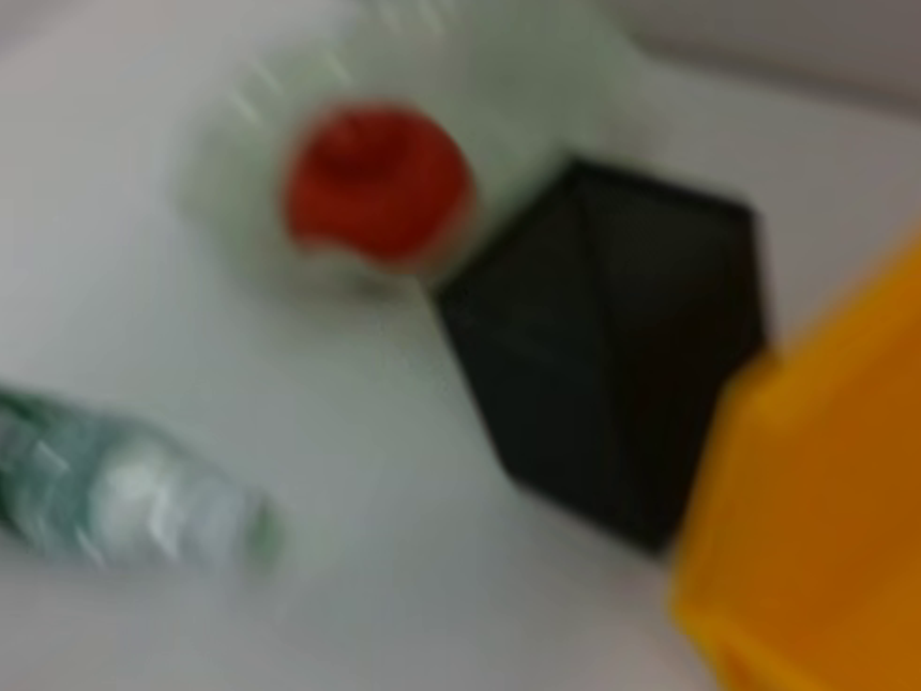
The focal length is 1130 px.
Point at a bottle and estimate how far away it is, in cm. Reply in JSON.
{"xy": [92, 485], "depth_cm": 41.1}
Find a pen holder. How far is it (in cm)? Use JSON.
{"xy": [612, 346], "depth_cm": 31.6}
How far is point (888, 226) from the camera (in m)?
0.436
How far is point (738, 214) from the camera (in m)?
0.330
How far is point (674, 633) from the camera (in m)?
0.356
